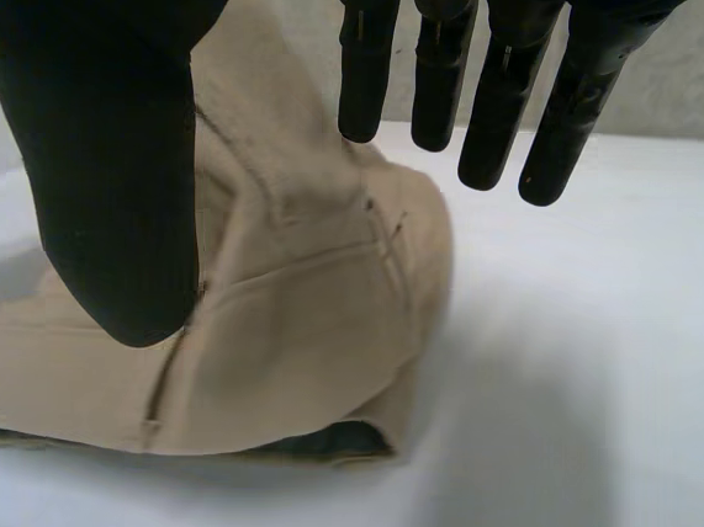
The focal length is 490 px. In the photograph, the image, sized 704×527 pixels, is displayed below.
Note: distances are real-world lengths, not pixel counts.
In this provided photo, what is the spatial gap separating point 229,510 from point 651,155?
1.732 feet

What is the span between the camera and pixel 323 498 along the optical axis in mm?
220

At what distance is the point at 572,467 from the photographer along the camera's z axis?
0.703 feet

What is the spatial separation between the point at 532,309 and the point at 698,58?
1.445 feet

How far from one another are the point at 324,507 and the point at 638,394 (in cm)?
16.4

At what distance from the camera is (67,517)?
0.745 ft

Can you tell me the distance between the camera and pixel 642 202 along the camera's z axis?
0.40m

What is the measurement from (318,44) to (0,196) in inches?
19.36

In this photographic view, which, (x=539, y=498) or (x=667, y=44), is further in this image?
(x=667, y=44)

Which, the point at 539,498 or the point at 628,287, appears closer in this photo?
the point at 539,498

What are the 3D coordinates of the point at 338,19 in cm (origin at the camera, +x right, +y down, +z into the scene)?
(-2.0, -36.8, 72.9)

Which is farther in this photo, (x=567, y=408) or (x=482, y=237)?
(x=482, y=237)

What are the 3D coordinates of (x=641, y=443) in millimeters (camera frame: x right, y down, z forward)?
(133, 83, 218)

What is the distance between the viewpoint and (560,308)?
0.30 m

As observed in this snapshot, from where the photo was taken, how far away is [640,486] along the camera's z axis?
202 millimetres

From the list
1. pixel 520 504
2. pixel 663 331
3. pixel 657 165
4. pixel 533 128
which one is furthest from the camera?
pixel 533 128

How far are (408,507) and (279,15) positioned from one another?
2.531ft

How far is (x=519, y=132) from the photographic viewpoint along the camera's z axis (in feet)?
2.12

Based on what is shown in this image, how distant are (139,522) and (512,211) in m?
0.35

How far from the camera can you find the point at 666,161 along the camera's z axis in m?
0.48

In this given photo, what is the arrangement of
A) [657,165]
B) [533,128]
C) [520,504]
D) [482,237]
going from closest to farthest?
[520,504], [482,237], [657,165], [533,128]

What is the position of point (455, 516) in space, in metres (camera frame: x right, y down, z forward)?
(0.044, 0.107, 0.203)

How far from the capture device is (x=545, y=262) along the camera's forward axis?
0.34 m
